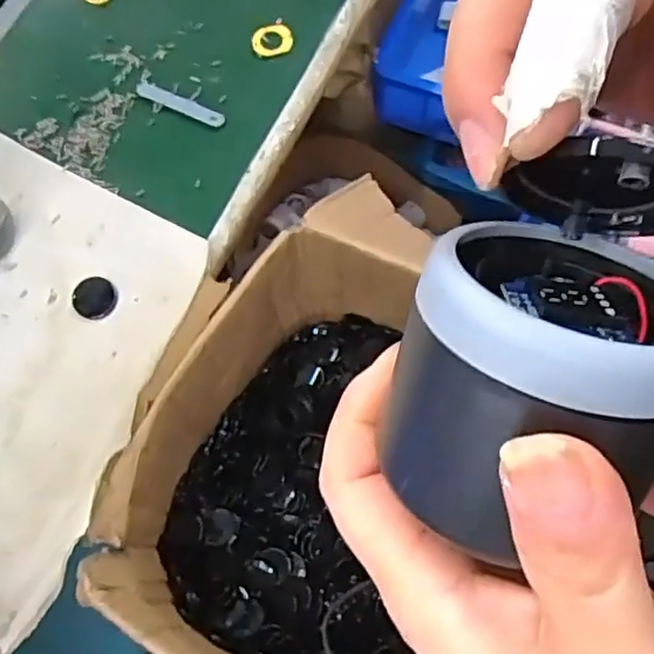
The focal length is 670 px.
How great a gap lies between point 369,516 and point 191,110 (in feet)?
1.928

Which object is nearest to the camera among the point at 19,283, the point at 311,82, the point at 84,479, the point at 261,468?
the point at 84,479

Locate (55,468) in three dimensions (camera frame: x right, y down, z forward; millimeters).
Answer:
(-223, 117, 546)

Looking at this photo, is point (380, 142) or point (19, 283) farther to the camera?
point (380, 142)

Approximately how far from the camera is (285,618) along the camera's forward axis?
2.158ft

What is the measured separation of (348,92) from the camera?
3.544 feet

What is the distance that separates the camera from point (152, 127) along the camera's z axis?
663 mm

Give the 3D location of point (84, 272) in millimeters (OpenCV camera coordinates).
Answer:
(-215, -48, 602)

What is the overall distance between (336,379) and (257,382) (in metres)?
0.100

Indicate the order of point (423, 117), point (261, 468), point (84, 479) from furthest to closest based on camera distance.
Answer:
point (423, 117), point (261, 468), point (84, 479)

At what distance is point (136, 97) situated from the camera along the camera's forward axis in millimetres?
673

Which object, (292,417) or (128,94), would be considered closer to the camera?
(128,94)

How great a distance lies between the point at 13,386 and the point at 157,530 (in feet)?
0.707

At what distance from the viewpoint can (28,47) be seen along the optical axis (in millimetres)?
703

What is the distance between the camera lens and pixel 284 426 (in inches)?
30.52

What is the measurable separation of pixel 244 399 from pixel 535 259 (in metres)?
0.653

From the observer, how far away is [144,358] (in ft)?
1.872

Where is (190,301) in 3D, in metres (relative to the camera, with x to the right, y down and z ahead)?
(-0.118, -0.021, 0.584)

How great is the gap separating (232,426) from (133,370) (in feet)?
0.764

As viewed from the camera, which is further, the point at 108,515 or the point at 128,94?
the point at 128,94

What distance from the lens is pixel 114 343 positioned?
57.3 centimetres

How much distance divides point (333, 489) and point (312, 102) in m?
0.576

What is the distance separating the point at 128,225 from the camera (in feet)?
2.030
